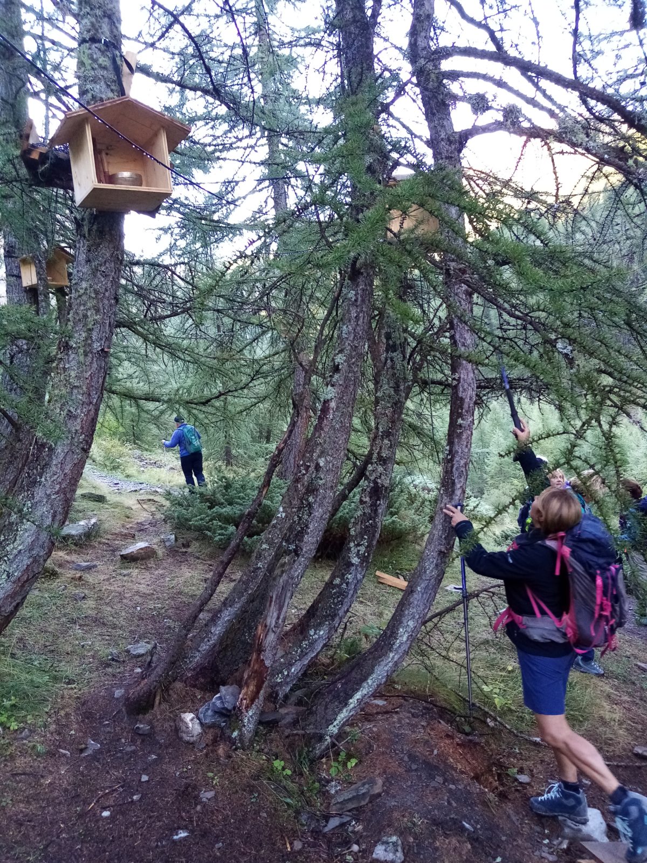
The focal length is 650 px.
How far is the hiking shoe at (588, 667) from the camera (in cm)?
540.0
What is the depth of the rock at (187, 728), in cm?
314.0
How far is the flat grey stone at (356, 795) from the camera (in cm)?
279.0
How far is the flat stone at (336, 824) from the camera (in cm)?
264.0
